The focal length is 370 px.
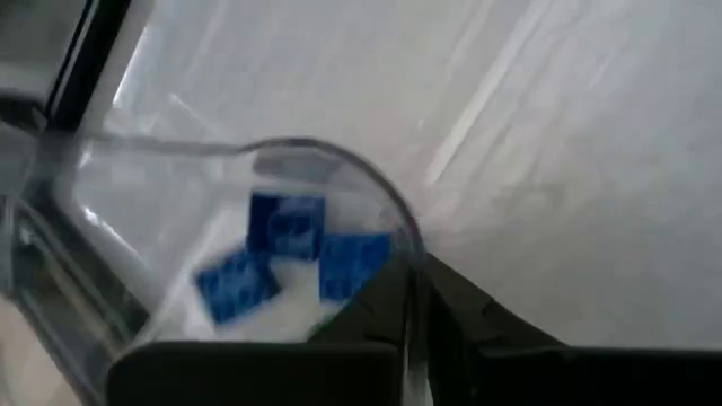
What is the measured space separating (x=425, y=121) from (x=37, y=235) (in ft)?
0.98

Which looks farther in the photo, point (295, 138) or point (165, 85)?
point (165, 85)

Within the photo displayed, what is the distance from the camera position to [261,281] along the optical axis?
191 mm

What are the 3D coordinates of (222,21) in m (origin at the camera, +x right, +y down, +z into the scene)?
(-0.089, -0.117, 0.229)

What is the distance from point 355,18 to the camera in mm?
194

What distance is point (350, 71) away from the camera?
0.640 ft

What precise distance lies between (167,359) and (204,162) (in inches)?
8.70

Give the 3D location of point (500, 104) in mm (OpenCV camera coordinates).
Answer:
(62, -47, 166)

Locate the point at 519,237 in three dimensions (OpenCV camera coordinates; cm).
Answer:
(6.9, 1.4, 16.3)

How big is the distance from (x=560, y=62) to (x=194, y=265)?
0.771ft

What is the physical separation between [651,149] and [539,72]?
0.178ft

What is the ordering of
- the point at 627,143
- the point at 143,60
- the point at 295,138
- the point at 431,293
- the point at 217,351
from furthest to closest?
the point at 143,60 > the point at 295,138 > the point at 627,143 > the point at 431,293 > the point at 217,351

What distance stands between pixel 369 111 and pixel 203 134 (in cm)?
11.6

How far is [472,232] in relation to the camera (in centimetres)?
17.1

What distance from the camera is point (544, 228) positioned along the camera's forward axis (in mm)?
159

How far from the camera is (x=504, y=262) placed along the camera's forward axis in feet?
0.54

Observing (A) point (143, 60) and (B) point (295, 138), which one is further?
(A) point (143, 60)

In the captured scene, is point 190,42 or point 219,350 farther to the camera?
point 190,42

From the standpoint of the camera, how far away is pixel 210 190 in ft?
0.77

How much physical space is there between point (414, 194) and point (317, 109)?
0.07m

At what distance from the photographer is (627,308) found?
14.7 centimetres

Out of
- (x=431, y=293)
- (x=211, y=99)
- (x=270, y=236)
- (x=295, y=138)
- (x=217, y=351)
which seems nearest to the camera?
(x=217, y=351)

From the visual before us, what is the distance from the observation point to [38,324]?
0.904 ft
